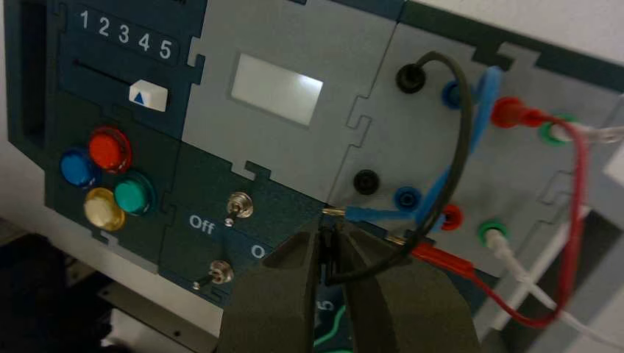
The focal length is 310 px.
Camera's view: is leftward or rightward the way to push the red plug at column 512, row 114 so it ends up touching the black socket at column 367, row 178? Leftward.
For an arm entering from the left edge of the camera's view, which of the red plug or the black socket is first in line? The black socket.
